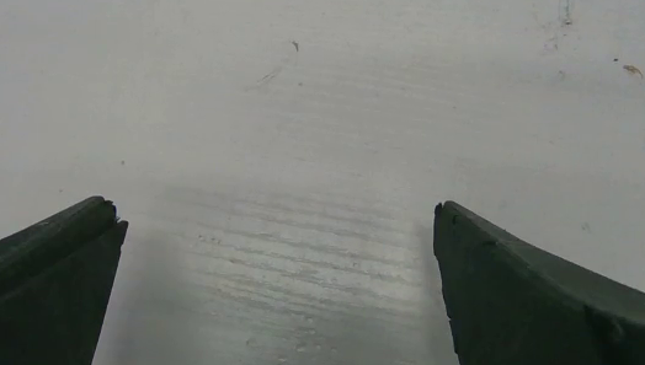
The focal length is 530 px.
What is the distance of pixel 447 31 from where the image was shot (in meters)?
0.192

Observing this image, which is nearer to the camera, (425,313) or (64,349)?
(64,349)

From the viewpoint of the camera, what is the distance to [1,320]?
8.9 cm

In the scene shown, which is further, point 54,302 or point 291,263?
point 291,263

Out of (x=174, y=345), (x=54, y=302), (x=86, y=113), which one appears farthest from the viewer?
(x=86, y=113)

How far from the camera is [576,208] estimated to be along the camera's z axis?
17.4 cm

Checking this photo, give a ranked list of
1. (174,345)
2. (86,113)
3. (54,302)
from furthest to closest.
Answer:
(86,113) > (174,345) > (54,302)

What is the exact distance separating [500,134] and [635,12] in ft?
0.226

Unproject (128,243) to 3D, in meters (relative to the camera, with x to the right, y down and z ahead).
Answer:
(-0.065, 0.020, 0.176)

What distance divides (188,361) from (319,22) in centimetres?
12.5

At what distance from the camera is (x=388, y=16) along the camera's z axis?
0.637 feet

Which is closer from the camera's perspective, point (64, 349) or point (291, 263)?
point (64, 349)

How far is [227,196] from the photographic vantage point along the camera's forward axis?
0.179 meters

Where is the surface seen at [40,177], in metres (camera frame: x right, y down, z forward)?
(-0.100, -0.002, 0.183)

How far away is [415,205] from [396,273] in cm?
2.3

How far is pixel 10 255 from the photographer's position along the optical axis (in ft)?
0.318

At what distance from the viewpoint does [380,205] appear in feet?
0.578

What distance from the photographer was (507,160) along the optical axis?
7.03 inches

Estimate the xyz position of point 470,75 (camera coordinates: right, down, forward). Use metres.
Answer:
(0.051, -0.038, 0.187)

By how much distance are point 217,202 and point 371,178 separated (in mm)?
52

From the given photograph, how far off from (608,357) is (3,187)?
188 mm

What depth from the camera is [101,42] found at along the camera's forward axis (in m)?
0.196

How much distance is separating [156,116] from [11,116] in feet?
0.184
